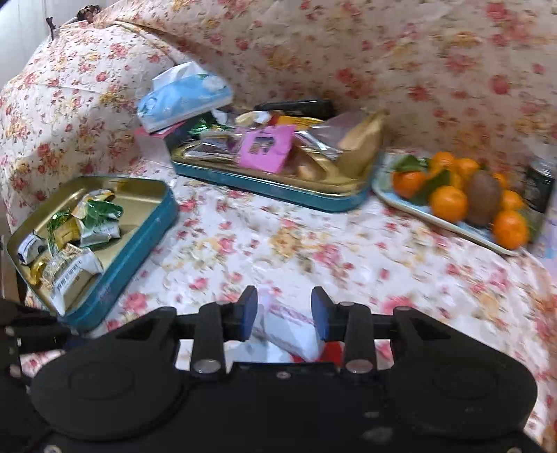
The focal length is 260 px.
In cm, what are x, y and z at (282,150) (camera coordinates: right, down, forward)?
(-0.4, -9.3, 30.3)

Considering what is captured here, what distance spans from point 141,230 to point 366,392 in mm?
252

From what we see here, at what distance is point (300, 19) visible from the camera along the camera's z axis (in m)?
0.268

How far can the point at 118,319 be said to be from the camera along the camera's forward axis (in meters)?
0.195

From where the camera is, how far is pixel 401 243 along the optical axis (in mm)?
232

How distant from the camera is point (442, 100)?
25.4 centimetres

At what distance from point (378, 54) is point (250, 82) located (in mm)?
264

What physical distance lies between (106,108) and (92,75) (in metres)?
0.091

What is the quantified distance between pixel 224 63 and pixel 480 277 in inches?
21.05

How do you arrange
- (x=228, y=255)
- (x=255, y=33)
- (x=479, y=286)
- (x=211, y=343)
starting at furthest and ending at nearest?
(x=255, y=33), (x=228, y=255), (x=479, y=286), (x=211, y=343)

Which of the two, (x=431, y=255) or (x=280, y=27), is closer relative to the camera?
(x=431, y=255)

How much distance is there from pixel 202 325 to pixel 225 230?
0.201 metres

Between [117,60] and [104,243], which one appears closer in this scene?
[104,243]

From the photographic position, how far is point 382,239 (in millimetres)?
239

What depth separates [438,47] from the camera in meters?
0.203

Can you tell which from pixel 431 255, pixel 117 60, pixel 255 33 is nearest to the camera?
pixel 431 255

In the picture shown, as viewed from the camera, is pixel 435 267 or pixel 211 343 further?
pixel 435 267

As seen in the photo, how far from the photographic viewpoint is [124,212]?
1.035ft

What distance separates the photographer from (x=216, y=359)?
0.058 metres

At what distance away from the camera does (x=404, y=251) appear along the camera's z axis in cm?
22.4

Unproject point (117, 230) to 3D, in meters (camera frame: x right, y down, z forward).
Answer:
(-0.211, 0.003, 0.276)

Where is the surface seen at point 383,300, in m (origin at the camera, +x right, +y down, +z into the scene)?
(0.078, 0.058, 0.190)

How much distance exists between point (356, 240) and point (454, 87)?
8.96 inches
